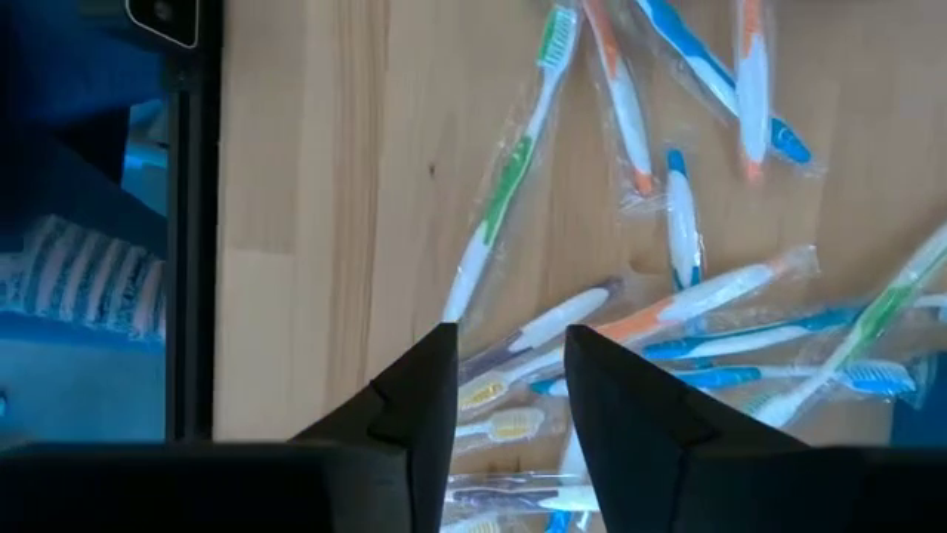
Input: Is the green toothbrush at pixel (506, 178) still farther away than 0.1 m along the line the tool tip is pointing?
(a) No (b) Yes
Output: (b) Yes
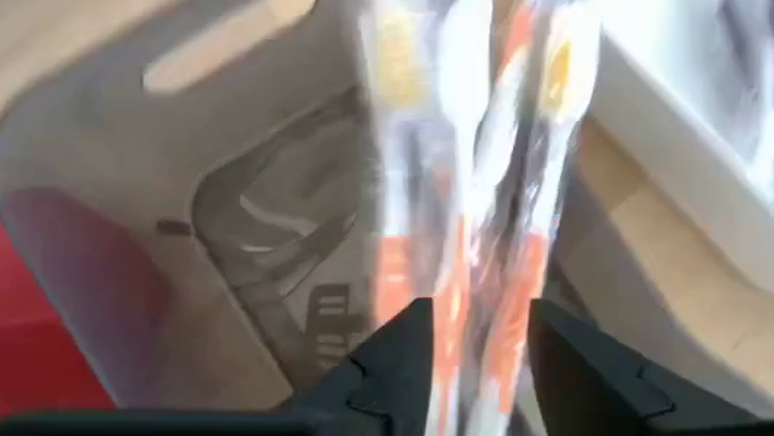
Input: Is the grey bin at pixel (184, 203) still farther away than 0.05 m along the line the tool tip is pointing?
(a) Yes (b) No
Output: (a) Yes
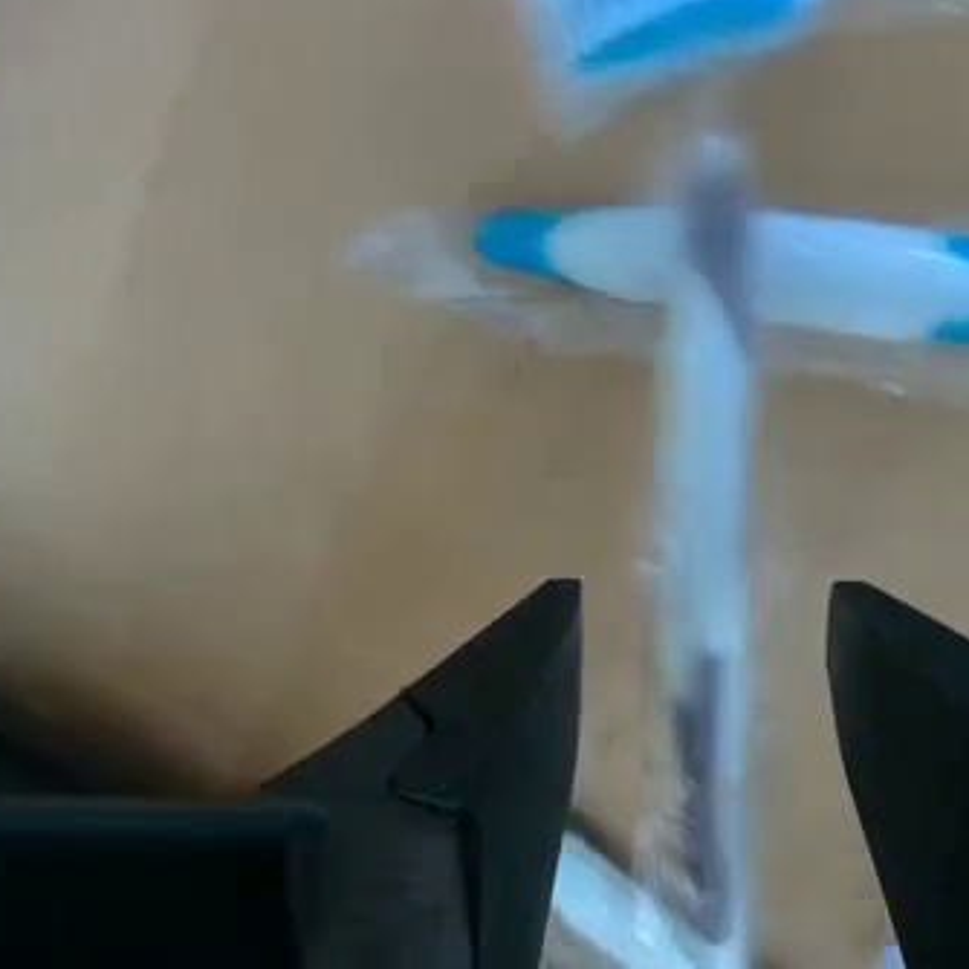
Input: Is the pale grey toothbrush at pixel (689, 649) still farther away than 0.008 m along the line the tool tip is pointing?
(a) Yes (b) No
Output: (a) Yes
